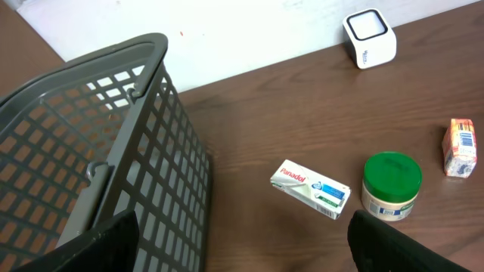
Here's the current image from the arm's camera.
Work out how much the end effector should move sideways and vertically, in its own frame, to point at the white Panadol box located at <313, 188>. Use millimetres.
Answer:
right by 110 millimetres and down by 173 millimetres
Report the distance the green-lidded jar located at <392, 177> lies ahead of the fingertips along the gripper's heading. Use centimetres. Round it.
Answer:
around 18 centimetres
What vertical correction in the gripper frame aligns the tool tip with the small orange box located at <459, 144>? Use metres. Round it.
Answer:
down by 0.09 metres
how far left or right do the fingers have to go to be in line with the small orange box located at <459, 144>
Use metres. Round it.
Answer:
right by 0.30 metres
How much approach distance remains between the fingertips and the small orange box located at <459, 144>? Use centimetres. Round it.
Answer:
around 23 centimetres
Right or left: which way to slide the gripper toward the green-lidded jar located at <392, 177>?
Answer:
right
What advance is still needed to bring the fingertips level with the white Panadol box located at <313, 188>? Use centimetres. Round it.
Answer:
around 24 centimetres
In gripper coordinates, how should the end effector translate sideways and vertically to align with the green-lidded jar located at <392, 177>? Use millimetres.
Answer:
right by 187 millimetres and down by 110 millimetres
